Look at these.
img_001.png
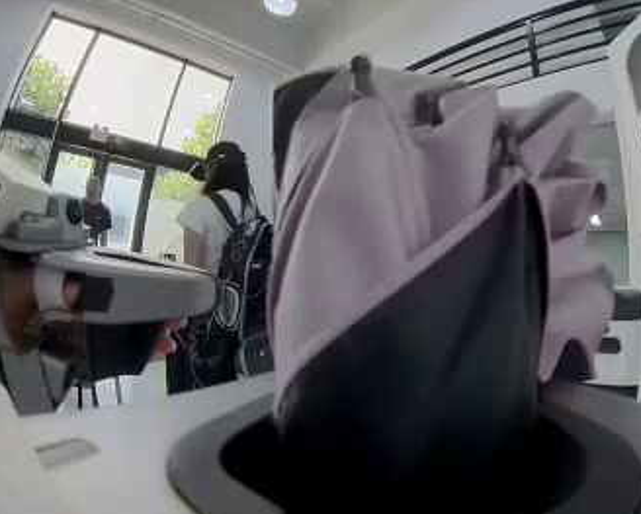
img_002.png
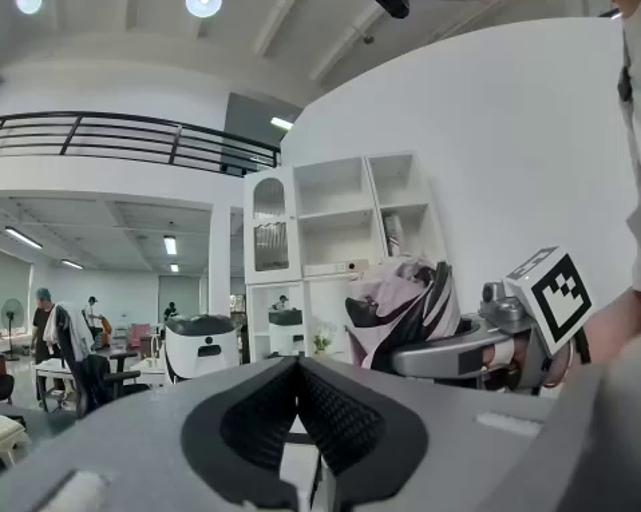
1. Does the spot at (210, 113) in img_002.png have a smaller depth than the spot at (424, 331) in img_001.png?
Nope
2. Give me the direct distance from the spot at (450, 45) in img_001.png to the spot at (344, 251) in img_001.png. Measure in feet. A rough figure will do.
12 feet
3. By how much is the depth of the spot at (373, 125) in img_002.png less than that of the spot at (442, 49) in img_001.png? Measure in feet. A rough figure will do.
4 feet
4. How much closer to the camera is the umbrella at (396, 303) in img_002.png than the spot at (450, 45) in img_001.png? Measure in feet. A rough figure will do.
8 feet
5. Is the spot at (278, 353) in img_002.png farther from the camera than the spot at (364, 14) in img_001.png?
Nope
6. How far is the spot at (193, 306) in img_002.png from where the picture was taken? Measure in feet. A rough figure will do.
15 feet
